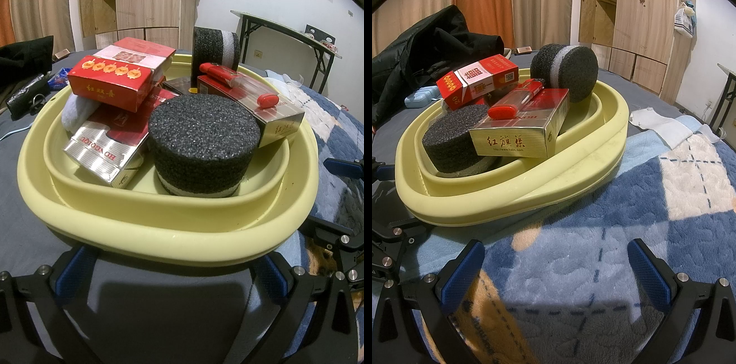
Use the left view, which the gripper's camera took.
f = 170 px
camera-to-yellow basin seen at (173, 238) distance (metres): 0.069
depth to the surface at (154, 278) (metres): 0.094
closer to camera (the surface at (189, 254) vs the surface at (96, 275)): surface at (189, 254)
the surface at (65, 261) distance from viewpoint (metres): 0.071
measured depth of the surface at (227, 124) (metres): 0.084
estimated depth of the surface at (61, 143) (metres): 0.128
Euclidean the yellow basin seen at (173, 238)–the surface at (96, 275) (metres): 0.068
